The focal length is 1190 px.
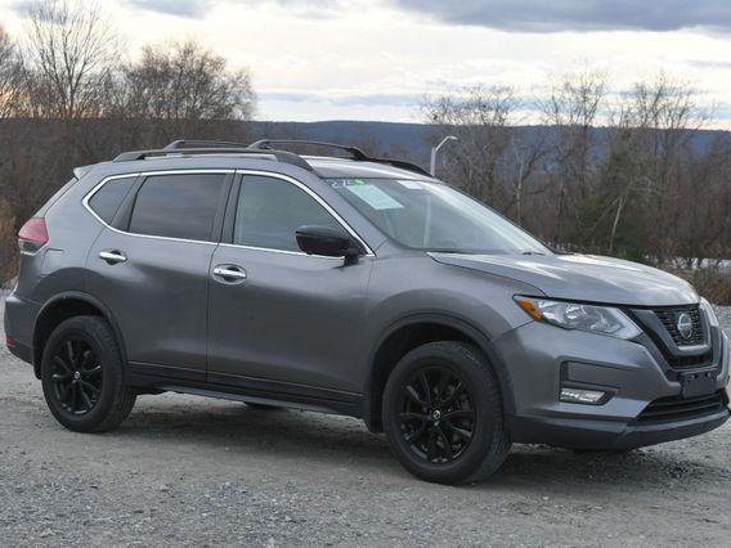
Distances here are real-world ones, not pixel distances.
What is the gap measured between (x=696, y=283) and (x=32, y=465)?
21.5 metres

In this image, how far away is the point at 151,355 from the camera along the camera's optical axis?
7497 mm

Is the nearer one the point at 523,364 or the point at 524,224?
the point at 523,364

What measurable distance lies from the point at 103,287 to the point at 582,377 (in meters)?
3.37

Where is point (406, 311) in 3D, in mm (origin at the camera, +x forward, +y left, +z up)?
(6386, -218, -204)

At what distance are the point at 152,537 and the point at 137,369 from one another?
2.45 metres

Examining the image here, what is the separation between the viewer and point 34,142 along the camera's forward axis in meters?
72.0

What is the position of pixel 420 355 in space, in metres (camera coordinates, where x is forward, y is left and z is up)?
(6.31, -0.29, -0.43)

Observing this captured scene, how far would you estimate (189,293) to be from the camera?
7.28 m

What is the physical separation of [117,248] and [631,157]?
65477 mm

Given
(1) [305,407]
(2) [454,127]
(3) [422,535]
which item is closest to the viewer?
(3) [422,535]

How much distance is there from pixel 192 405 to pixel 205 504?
3.78m

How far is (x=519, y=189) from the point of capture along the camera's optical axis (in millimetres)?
70533

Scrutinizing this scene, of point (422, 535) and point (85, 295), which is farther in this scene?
point (85, 295)

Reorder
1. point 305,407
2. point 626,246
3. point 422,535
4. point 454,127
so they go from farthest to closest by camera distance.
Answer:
point 454,127 → point 626,246 → point 305,407 → point 422,535

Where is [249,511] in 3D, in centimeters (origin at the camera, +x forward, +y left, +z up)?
(574, 56, -115)

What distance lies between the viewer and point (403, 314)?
6398 millimetres

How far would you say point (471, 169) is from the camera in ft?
228

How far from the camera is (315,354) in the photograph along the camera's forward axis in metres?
6.73

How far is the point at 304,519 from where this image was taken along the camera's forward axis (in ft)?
18.4

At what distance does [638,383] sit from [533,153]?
69551 millimetres

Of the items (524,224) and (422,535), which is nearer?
(422,535)

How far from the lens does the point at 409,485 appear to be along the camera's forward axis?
6370 mm
